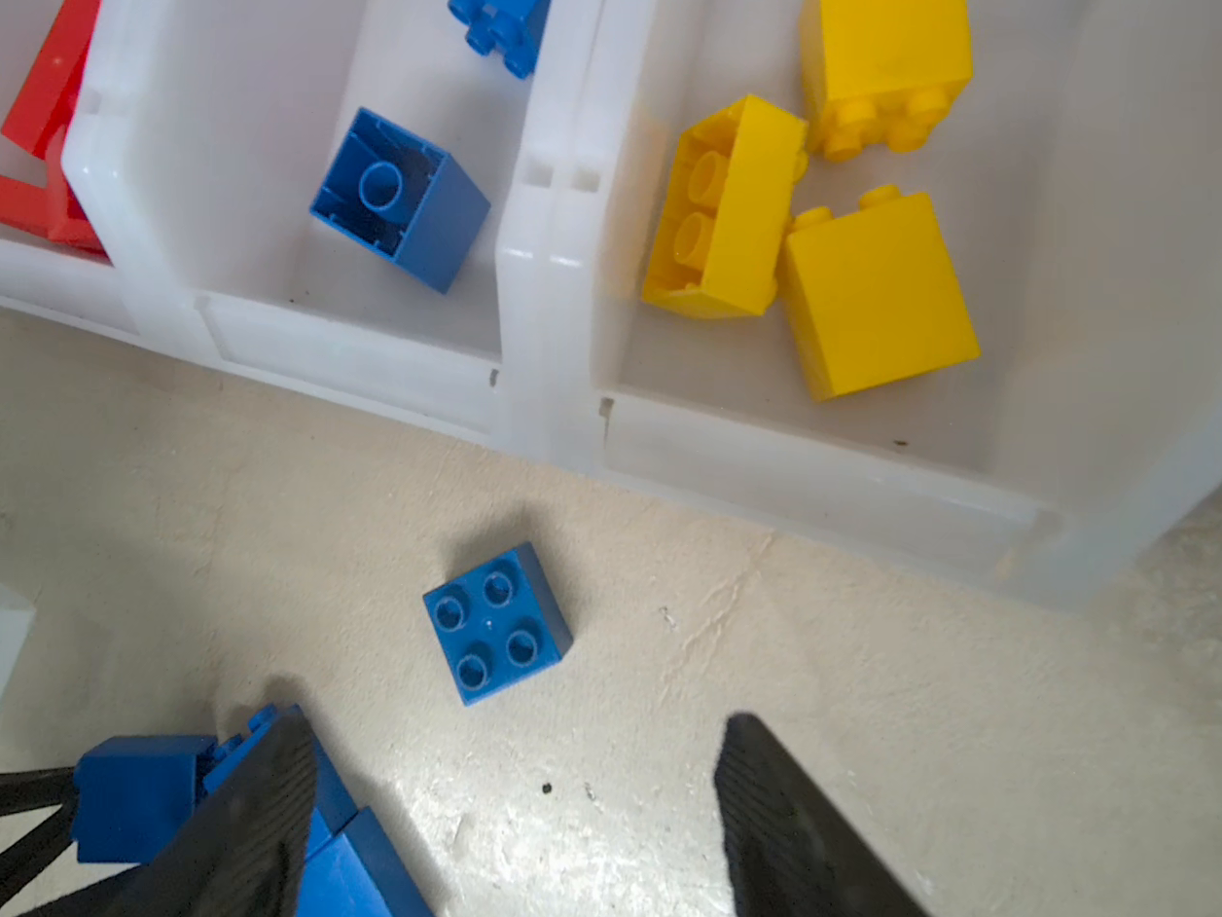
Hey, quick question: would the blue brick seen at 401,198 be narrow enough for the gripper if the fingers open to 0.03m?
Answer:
no
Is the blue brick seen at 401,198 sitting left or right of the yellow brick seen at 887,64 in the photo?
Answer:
left
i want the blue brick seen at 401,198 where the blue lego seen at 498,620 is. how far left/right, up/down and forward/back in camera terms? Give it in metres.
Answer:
right by 0.027m; down by 0.113m; forward by 0.004m
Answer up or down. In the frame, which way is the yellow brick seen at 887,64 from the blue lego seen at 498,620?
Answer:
up
